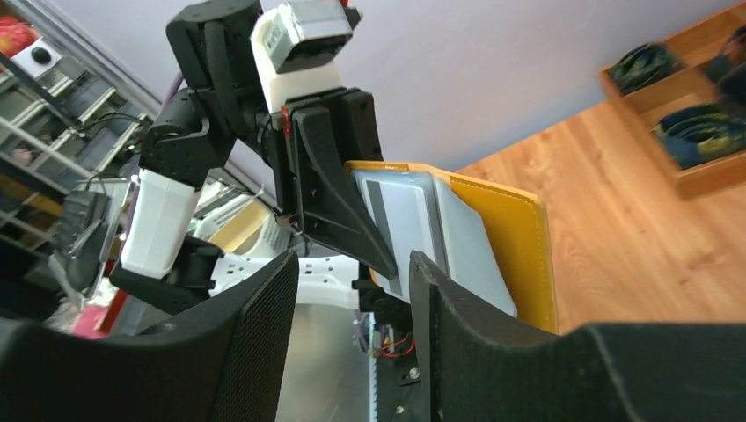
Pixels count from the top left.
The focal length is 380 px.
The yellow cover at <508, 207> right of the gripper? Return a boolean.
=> true
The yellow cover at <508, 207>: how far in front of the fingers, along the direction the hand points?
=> 33 mm
